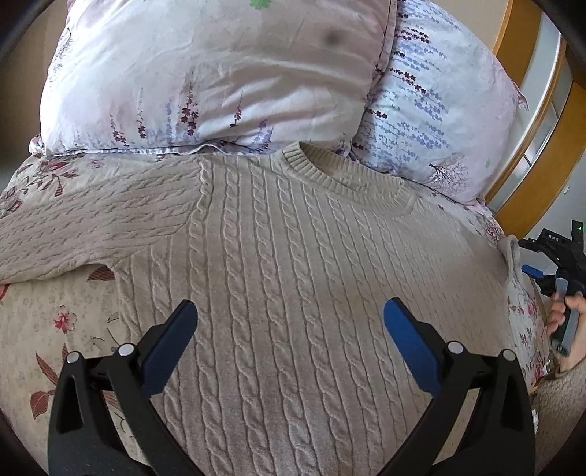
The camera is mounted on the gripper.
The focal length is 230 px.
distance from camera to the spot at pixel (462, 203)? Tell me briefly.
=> The spot at pixel (462, 203) is at a depth of 428 mm.
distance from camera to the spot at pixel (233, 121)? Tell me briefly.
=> The spot at pixel (233, 121) is at a depth of 228 mm.
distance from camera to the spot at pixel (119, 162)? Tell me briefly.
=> The spot at pixel (119, 162) is at a depth of 219 mm.
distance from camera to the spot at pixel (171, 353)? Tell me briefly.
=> The spot at pixel (171, 353) is at a depth of 75 mm.
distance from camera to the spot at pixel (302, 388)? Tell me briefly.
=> The spot at pixel (302, 388) is at a depth of 124 mm.
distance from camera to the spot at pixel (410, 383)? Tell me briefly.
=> The spot at pixel (410, 383) is at a depth of 138 mm.
